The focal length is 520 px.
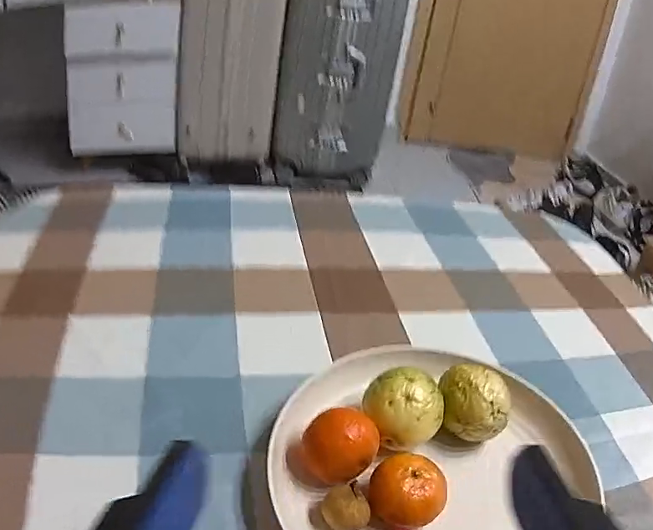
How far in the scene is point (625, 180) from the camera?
247.0cm

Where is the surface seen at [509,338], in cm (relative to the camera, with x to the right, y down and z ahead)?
(17.4, 6.8, 46.3)

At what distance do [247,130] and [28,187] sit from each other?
846 mm

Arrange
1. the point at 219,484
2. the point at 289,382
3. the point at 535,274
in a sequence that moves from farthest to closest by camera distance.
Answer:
the point at 535,274, the point at 289,382, the point at 219,484

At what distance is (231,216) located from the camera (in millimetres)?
580

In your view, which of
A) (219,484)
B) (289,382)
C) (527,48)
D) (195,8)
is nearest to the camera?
(219,484)

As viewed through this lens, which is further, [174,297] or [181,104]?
[181,104]

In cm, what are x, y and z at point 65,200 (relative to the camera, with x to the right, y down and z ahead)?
(-32.0, -8.5, 57.2)

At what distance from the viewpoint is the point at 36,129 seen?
209.6cm

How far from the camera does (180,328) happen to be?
415 mm

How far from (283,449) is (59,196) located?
455 millimetres

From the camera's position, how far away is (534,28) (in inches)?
94.58

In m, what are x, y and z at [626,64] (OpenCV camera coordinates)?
(1.689, -1.200, 2.434)

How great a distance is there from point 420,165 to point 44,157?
65.73 inches

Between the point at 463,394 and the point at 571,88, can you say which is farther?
the point at 571,88

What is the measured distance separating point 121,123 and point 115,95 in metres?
0.105

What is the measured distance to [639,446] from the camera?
0.359m

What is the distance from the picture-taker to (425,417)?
307 millimetres

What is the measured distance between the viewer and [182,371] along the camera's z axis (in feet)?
1.229

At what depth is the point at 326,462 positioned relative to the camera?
286mm

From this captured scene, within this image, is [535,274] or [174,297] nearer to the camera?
[174,297]

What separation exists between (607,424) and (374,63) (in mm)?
1512

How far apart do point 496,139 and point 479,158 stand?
0.273 metres
